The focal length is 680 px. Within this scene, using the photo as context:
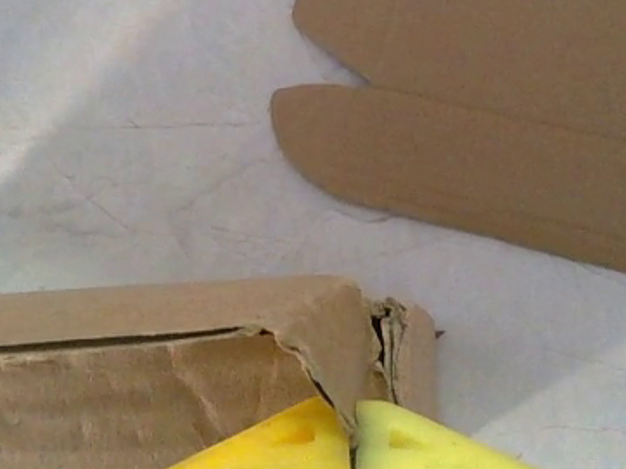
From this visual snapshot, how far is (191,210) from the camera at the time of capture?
0.306m

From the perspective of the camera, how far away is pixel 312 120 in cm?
29.7

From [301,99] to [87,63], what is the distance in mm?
115

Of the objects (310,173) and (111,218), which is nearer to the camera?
(310,173)

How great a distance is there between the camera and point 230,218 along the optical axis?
0.986ft

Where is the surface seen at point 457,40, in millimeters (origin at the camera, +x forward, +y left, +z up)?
(287, -63, 84)

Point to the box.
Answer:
(56, 407)

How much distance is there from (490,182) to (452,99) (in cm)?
3.9

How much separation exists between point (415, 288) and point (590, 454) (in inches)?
3.45

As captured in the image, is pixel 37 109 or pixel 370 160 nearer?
pixel 370 160

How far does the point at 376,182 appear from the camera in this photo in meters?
0.284

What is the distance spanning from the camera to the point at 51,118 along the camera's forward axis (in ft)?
1.093

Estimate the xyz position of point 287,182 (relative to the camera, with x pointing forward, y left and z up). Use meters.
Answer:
(0.297, 0.011, 0.023)

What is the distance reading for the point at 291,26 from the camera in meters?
0.311

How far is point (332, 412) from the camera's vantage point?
86 millimetres

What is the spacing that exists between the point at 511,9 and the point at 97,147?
0.200 meters

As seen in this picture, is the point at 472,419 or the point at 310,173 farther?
the point at 310,173

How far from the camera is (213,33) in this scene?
32.1 centimetres
